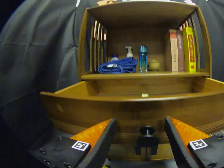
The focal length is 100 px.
Between the small jar near <154, 65> and the surface at <88, 85>, the one closer to the camera is the surface at <88, 85>.
In this image, the depth of the pump bottle near <129, 52> is roughly 67.0 centimetres.
The direct distance between the countertop near <145, 74> and the surface at <88, 85> works out to 24.6 centimetres.
The picture puts the blue bottle near <142, 58> at a depth of 63.2 centimetres.
Measured from the camera, the folded blue cloth near <119, 66> is 49.2 centimetres away.
Of the countertop near <145, 74> and the surface at <122, 13>, the camera is closer to the countertop near <145, 74>.
